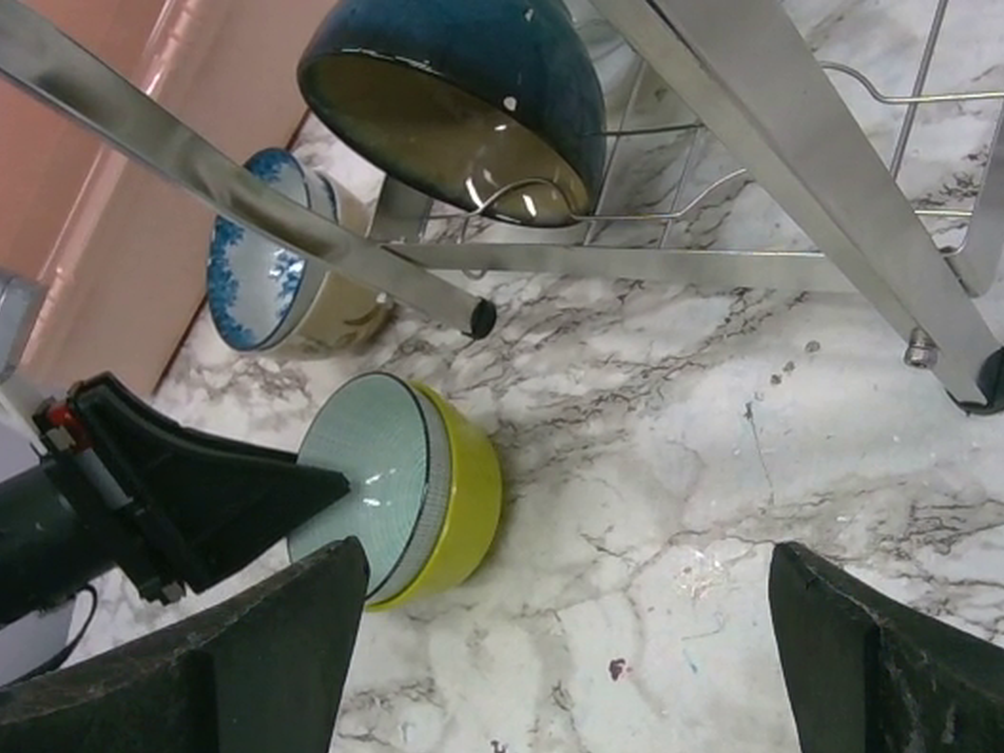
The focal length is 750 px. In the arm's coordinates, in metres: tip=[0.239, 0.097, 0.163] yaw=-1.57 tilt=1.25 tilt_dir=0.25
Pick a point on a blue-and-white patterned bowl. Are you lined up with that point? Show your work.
Blue-and-white patterned bowl: at (263, 286)
Spot straight below the gripper: (845, 612)
Offset right in the image ≈ -0.313 m
Offset up in the image ≈ 0.217 m
Image right, in the arm's axes = (cos(yaw), sin(yaw)) = (cos(-1.57), sin(-1.57)) = (0.001, -1.000)
Image up, in the arm's axes = (-sin(yaw), cos(yaw)) = (1.000, 0.001)
Move = offset right × image right + offset up × image up = -0.313 × (0.001, -1.000) + 0.217 × (1.000, 0.001) = (0.217, 0.313) m
Goal = tip + move = (0.239, 0.097) + (0.217, 0.313) = (0.456, 0.410) m
Distance to move = √(0.217² + 0.313²) = 0.381 m
Lined up (within 0.02 m)? 0.381 ≥ 0.02, so no
